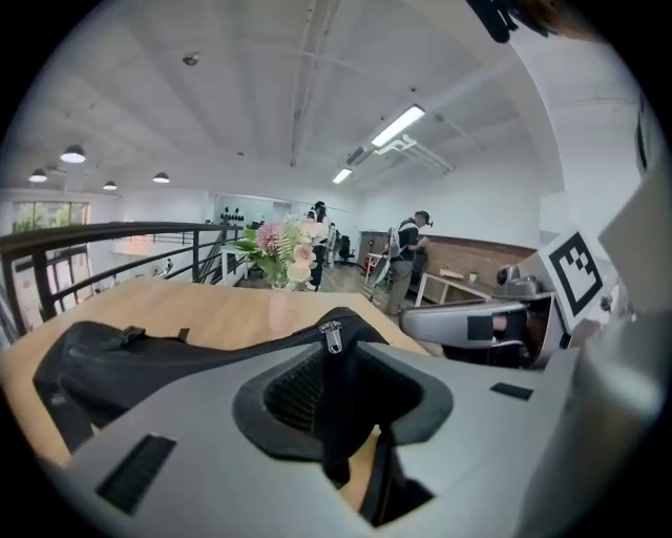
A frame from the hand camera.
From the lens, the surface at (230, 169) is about 4.19 m away.
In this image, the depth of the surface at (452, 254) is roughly 2.57 m.
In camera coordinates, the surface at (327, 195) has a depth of 5.36 m.
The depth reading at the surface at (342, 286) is 3.48 m.
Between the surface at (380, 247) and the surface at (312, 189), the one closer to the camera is the surface at (380, 247).
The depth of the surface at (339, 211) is 5.49 m.
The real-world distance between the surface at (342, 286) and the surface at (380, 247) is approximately 1.70 m.
